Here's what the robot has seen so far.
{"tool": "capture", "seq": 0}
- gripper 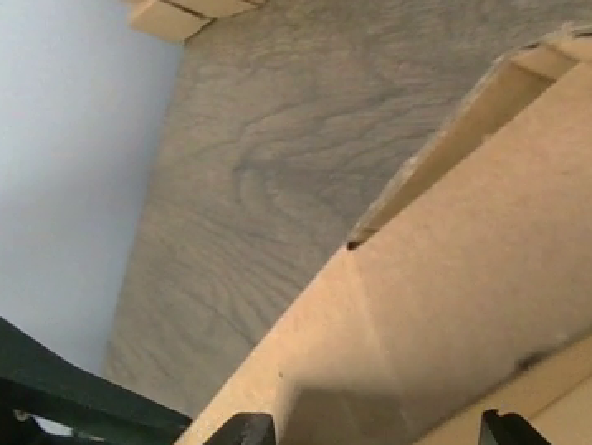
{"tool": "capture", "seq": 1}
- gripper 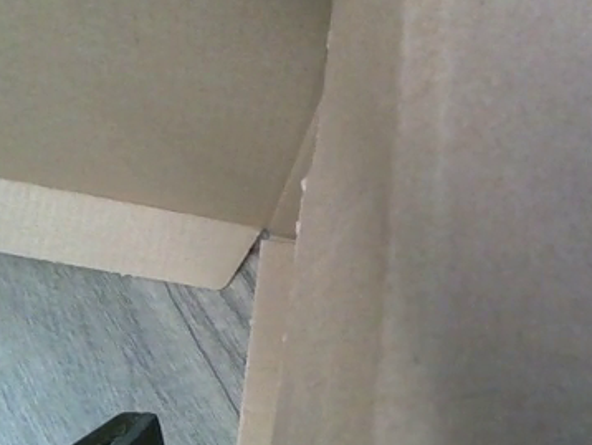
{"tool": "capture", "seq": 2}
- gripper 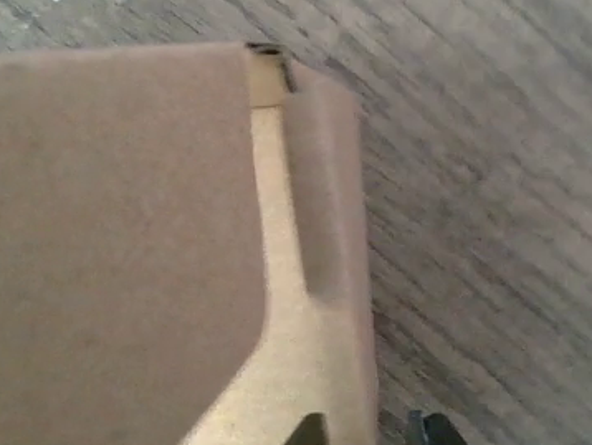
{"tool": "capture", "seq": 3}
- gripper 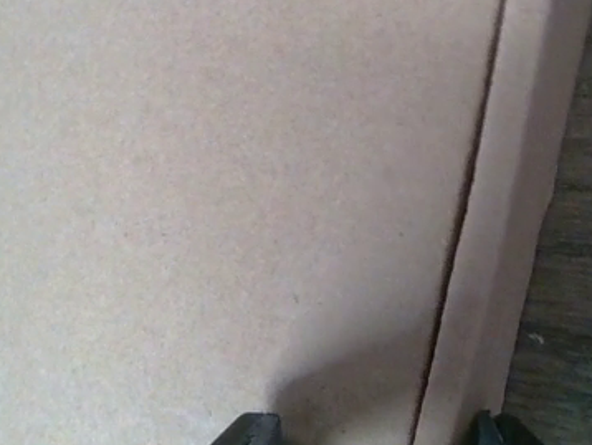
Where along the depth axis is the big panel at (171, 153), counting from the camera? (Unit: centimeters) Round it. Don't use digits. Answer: Twelve centimetres
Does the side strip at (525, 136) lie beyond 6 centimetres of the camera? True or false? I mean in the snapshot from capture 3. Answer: True
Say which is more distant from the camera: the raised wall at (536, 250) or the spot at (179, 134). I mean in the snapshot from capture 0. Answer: The spot at (179, 134)
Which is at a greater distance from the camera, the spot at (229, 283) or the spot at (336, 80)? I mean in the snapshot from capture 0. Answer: The spot at (229, 283)
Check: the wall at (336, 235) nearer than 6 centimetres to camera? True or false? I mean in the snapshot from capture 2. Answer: False
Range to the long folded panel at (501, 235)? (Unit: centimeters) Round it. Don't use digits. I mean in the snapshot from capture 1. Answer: Six centimetres
